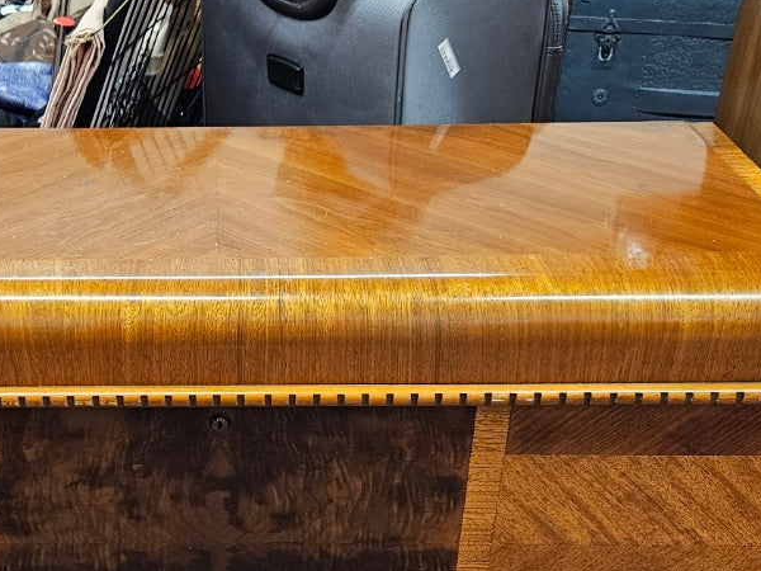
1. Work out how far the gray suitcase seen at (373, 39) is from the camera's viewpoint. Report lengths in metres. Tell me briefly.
About 1.96 metres.
